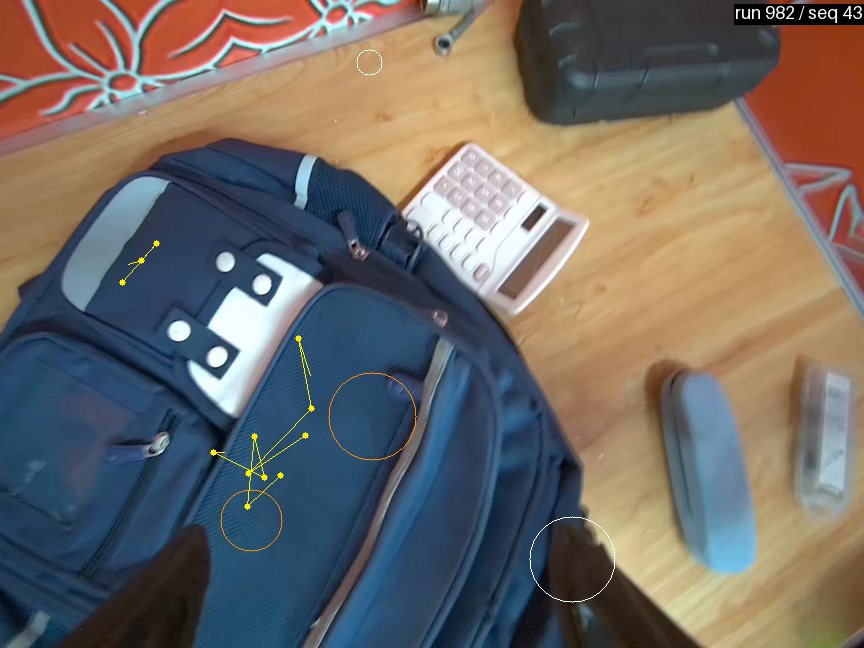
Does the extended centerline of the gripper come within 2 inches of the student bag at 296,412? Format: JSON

{"estimate": false}

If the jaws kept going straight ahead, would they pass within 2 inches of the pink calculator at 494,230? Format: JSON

{"estimate": false}

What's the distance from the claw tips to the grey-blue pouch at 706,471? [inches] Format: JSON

{"estimate_in": 15.0}

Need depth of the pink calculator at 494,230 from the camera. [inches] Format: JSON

{"estimate_in": 14.3}

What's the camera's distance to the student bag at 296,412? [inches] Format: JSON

{"estimate_in": 11.0}

